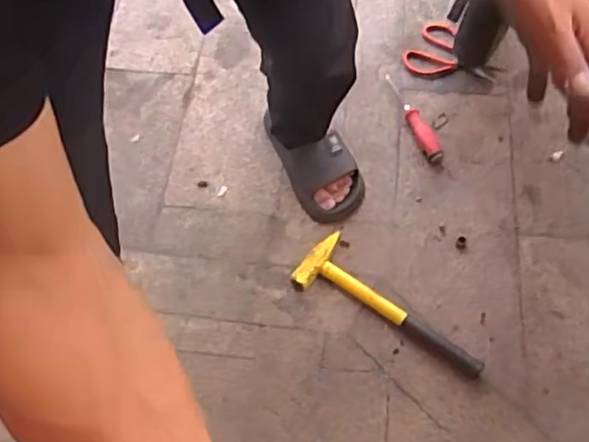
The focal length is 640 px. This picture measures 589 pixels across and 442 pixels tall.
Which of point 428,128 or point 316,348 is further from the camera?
point 428,128

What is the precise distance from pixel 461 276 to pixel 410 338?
13.4 cm

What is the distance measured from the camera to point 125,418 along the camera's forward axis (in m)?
0.320

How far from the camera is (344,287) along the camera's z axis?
999 mm

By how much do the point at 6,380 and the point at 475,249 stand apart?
2.747ft

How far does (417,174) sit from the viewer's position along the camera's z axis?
109.1cm

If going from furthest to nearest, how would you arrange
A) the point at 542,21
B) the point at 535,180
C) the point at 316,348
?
the point at 535,180 > the point at 316,348 > the point at 542,21

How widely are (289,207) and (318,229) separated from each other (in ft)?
0.208

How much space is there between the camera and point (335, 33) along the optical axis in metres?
0.674

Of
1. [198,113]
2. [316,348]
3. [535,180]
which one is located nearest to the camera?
[316,348]

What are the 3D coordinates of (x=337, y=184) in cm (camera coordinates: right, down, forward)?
(7.0, -5.9, 104.7)

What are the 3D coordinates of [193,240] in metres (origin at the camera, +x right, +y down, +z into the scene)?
(-0.164, 0.031, 1.037)

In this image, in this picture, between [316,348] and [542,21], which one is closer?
[542,21]

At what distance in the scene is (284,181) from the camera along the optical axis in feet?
3.590

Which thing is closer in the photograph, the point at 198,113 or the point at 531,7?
the point at 531,7

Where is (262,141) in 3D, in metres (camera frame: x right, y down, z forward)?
(-0.057, -0.141, 1.142)

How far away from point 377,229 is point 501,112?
13.13 inches

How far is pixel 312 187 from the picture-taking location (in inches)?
41.82

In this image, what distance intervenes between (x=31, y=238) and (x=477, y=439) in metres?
0.765

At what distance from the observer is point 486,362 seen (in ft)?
3.054

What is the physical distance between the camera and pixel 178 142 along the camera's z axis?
114.6 cm

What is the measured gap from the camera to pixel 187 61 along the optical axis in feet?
4.057

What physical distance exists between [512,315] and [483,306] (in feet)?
0.144
